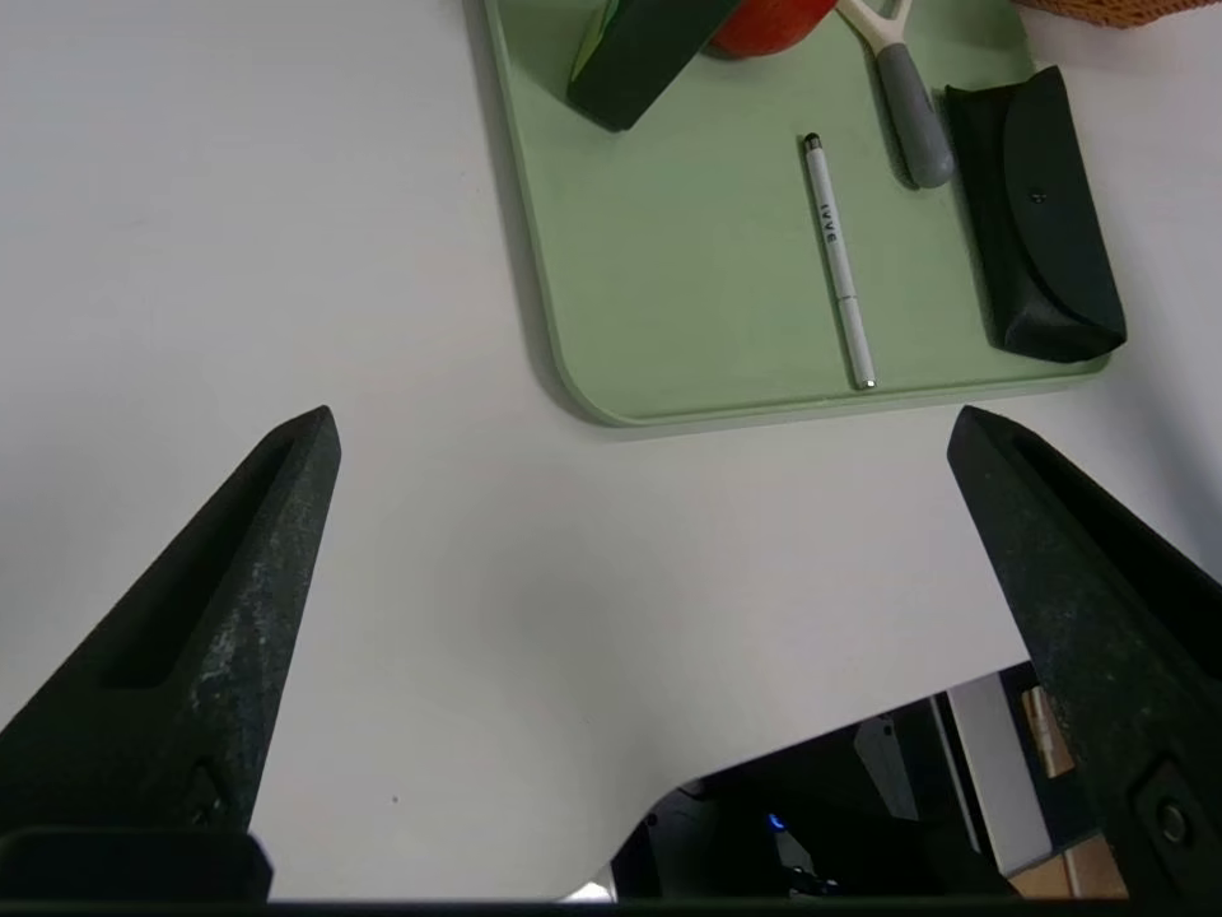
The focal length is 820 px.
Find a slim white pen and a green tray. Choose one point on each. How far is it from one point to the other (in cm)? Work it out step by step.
Slim white pen: pixel (829, 224), depth ≈ 41.5 cm
Green tray: pixel (671, 218), depth ≈ 37.9 cm
Offset in the image plane ≈ 8.5 cm
Depth offset = 41.5 − 37.9 = 3.6 cm
Total distance = √(offset in the image plane² + depth offset²) = √(8.5² + 3.6²) = 9.2 cm
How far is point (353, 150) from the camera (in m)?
0.319
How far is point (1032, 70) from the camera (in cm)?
52.0
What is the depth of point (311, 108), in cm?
31.5
